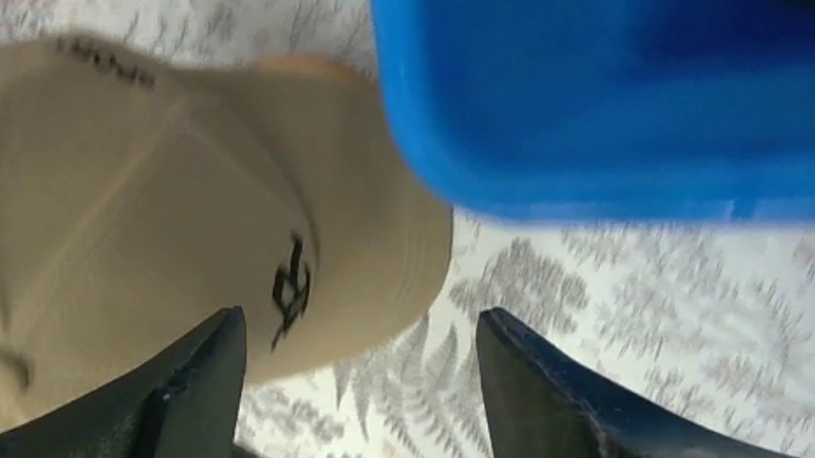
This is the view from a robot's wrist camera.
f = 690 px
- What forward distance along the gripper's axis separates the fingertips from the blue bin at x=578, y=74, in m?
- Around 0.13 m.
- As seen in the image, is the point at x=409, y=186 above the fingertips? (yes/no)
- Yes.
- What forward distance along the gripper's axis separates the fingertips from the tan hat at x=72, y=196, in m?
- Around 0.07 m.
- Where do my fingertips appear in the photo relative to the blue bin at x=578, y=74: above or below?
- Below.
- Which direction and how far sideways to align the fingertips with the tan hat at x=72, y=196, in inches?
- Left by 4 in.
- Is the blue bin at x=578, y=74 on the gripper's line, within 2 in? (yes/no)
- No.
